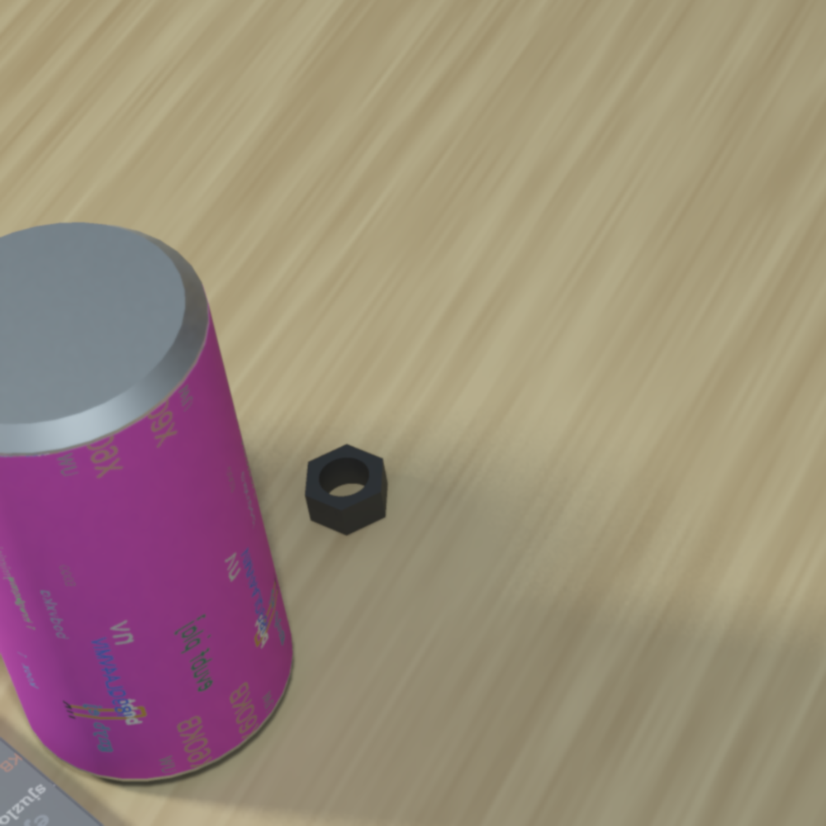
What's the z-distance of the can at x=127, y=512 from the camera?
About 48.9 centimetres.
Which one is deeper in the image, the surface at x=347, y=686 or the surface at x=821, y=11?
Looks like the surface at x=821, y=11.
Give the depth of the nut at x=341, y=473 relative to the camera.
Roughly 61.1 centimetres from the viewpoint.
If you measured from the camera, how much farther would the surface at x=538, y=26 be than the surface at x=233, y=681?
That's about 18.9 centimetres.
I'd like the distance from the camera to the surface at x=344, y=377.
I'd estimate 64.0 centimetres.
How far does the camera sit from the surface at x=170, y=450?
Roughly 48.6 centimetres from the viewpoint.
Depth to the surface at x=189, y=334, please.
Roughly 48.5 centimetres from the viewpoint.
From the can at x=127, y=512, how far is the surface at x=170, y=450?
roughly 1.6 centimetres
